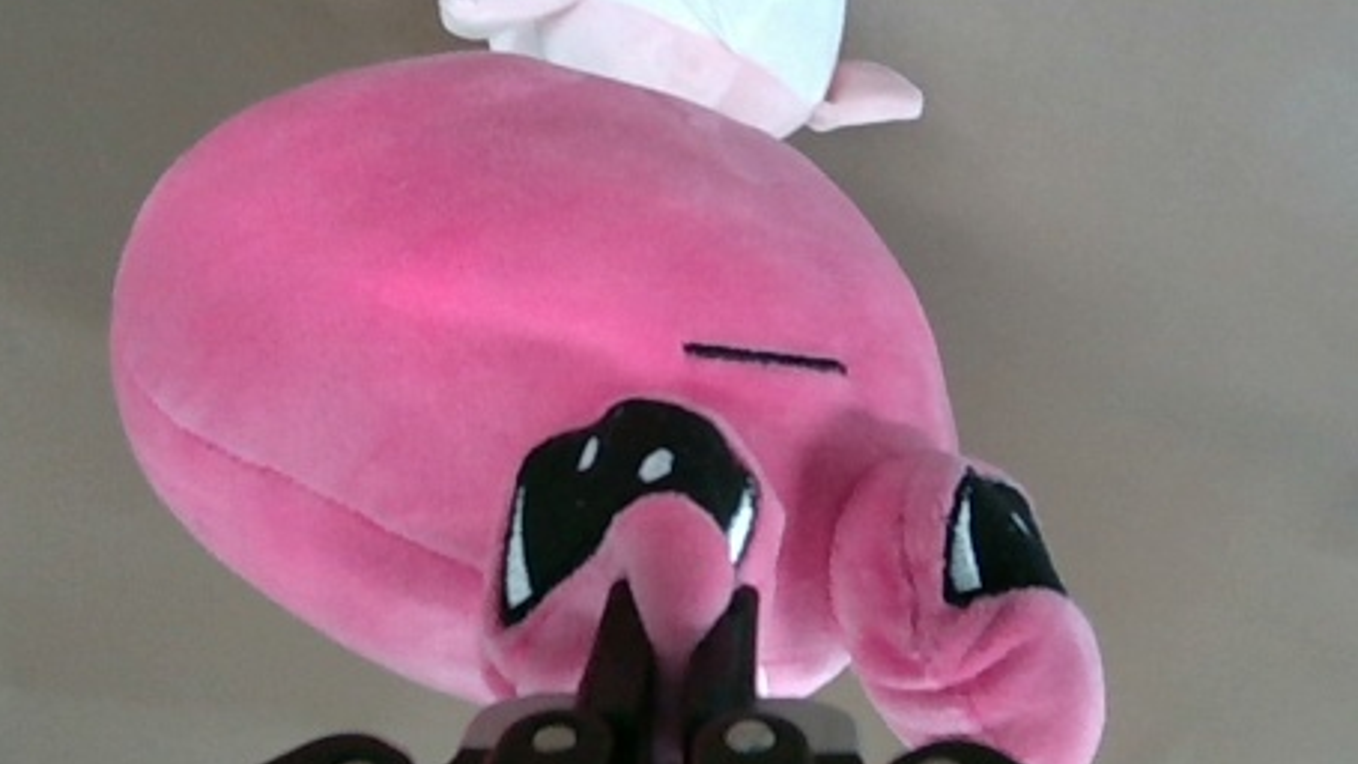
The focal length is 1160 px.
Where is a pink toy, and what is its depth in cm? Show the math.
Pixel: (493, 335)
Opposite edges: (114, 322), (956, 445)
Size in the image = sqrt((956 - 114)^2 + (445 - 322)^2) = 851 px
Physical size: about 14.3 cm
Depth = focal length * physical size / size in the image = 1160 * 14.3 / 851 = 19.5 cm
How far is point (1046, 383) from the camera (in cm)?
66.7
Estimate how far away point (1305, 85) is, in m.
0.652
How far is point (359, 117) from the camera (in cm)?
20.3
